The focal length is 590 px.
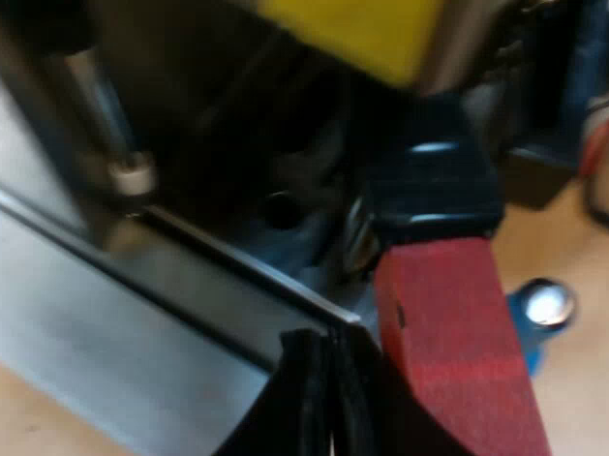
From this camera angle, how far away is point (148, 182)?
9.86 inches

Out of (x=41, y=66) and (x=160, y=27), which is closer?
(x=41, y=66)

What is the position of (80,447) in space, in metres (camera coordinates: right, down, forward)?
(-0.103, 0.101, 0.271)

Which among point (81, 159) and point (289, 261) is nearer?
point (81, 159)

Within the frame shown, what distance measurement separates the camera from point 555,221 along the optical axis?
337 millimetres

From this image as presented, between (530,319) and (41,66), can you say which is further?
(530,319)

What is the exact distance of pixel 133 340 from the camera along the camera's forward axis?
9.51 inches

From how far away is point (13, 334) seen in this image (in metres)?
0.240

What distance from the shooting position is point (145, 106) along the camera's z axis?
23.0 cm

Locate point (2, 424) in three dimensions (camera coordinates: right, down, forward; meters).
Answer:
(-0.140, 0.091, 0.274)

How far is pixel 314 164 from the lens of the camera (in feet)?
0.903

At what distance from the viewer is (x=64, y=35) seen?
0.542 feet

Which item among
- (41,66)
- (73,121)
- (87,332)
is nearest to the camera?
(41,66)

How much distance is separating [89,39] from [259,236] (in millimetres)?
112

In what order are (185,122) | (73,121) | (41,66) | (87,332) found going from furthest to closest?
(185,122), (87,332), (73,121), (41,66)

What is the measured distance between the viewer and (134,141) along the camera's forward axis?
233 millimetres

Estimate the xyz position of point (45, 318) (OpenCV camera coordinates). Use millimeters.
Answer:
(-106, 37, 243)

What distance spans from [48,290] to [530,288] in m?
0.203

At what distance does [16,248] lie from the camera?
0.256m

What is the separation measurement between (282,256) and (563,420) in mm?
165

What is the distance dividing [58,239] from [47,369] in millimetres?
57

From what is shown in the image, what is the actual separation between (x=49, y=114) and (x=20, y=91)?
0.012 meters

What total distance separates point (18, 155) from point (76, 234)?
49mm
